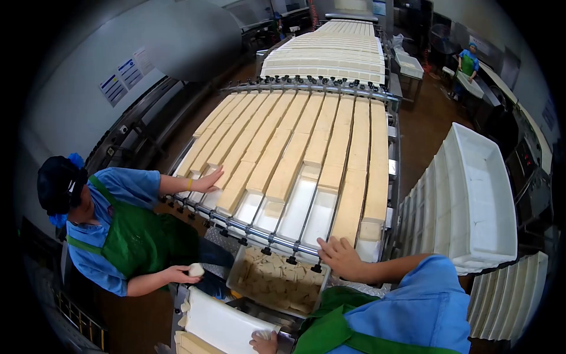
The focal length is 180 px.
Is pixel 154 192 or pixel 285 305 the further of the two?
pixel 285 305

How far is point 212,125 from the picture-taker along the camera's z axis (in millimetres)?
1000

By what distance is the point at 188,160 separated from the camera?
2.923 ft

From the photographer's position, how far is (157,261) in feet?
1.849

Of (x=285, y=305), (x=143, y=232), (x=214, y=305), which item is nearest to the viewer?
(x=143, y=232)

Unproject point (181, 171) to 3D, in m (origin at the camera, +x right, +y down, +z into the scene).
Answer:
(-0.587, -0.073, 0.864)

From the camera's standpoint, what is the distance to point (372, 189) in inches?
23.17

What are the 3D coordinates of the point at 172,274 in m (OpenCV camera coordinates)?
(-0.441, 0.342, 0.516)

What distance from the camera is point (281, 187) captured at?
0.679 m

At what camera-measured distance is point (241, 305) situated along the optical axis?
1131 mm

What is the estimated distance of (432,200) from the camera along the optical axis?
748mm

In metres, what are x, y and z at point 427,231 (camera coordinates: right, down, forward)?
(0.743, 0.253, 0.737)

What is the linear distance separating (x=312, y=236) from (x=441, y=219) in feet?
2.104

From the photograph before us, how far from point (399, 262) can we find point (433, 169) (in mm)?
774

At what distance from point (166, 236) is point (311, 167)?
0.740m

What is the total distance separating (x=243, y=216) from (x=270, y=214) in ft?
0.375

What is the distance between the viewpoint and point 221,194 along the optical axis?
0.731 m

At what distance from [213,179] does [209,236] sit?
45.24 inches

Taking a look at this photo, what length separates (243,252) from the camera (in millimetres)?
1270

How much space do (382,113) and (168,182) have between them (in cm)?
115.3

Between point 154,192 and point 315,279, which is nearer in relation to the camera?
point 154,192

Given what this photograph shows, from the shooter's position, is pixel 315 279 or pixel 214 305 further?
pixel 315 279

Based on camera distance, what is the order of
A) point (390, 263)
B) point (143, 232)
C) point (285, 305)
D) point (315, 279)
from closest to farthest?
1. point (390, 263)
2. point (143, 232)
3. point (285, 305)
4. point (315, 279)
